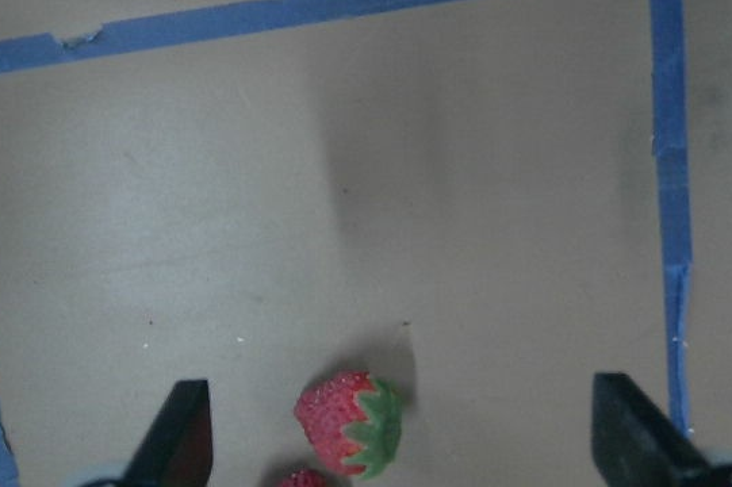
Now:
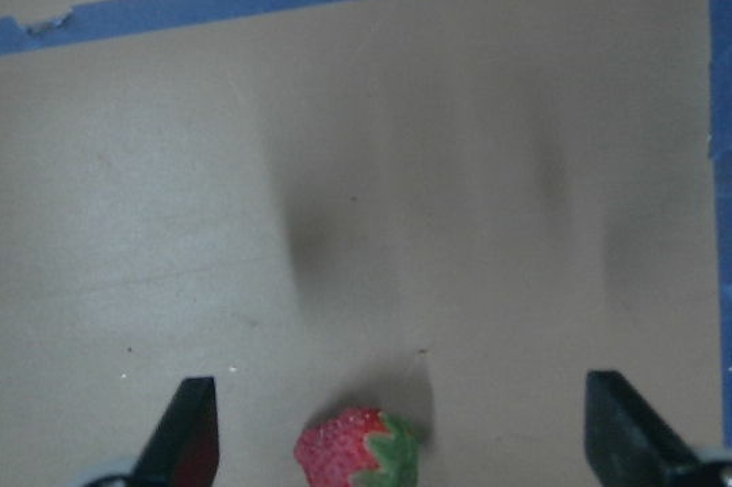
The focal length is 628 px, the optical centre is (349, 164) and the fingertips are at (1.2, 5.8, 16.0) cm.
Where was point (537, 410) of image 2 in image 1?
[508, 375]
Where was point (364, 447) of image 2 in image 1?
[354, 403]
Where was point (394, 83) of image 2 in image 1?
[379, 90]
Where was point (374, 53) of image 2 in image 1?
[362, 64]
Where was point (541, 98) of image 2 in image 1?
[507, 103]
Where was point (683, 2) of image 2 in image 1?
[629, 20]
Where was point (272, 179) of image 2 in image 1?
[275, 173]
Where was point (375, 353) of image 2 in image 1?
[364, 325]
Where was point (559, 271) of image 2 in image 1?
[525, 253]
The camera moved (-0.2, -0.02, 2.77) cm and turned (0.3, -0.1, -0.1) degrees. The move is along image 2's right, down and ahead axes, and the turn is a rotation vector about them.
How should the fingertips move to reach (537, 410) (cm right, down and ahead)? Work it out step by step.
Same point in image 1: (508, 375)
Lens distortion: small
With the camera's turn undone = (508, 375) rotated by (-0.3, 0.1, 0.1) degrees = (509, 379)
Disparity in y = 379 - 410 = -31 px
Pixels from centre = 379 - 164 = 215 px
Depth = (focal length * move down - pixels from centre * move ahead) / disparity = (628 * (-0.02) - 215 * 2.77) / (-31) = (-12.56 - 595.55) / (-31) = -608.11 / (-31) = 19.6 cm
Right of the camera = (x - centre x) * depth / focal length = (537 - 349) * 19.6 / 628 = 5.9 cm
Down from the camera = (y - centre y) * depth / focal length = (410 - 164) * 19.6 / 628 = 7.7 cm
Offset = (right, down, depth) - fingertips = (5.9, 7.7, 19.6) - (1.2, 5.8, 16.0) = (4.7, 1.9, 3.6) cm
Would the fingertips close on that exact spot? no
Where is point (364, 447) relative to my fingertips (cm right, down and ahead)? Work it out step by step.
Same point in image 1: (354, 403)
Lens distortion: small
With the camera's turn undone = (354, 403) rotated by (-0.3, 0.1, 0.1) degrees = (355, 407)
Disparity in y = 407 - 447 = -40 px
Pixels from centre = 407 - 164 = 243 px
Depth = (focal length * move down - pixels from centre * move ahead) / disparity = (628 * (-0.02) - 243 * 2.77) / (-40) = (-12.56 - 673.11) / (-40) = -685.67 / (-40) = 17.1 cm
Right of the camera = (x - centre x) * depth / focal length = (364 - 349) * 17.1 / 628 = 0.4 cm
Down from the camera = (y - centre y) * depth / focal length = (447 - 164) * 17.1 / 628 = 7.7 cm
Offset = (right, down, depth) - fingertips = (0.4, 7.7, 17.1) - (1.2, 5.8, 16.0) = (-0.8, 1.9, 1.1) cm
Would the fingertips close on that exact spot? no
